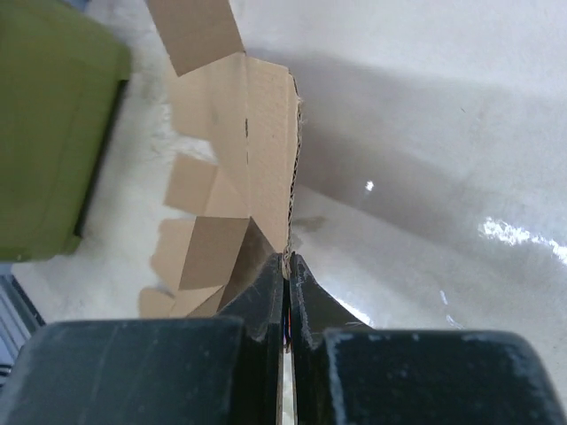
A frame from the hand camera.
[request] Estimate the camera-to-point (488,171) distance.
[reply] 8.9 inches
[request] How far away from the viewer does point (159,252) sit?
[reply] 15.5 inches
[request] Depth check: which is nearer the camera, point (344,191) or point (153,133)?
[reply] Point (344,191)
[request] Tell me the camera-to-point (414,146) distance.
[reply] 10.0 inches
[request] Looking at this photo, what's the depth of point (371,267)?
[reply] 10.4 inches
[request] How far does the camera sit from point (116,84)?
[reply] 18.3 inches
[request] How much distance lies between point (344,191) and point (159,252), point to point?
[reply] 9.0 inches
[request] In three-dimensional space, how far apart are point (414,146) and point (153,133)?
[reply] 12.7 inches
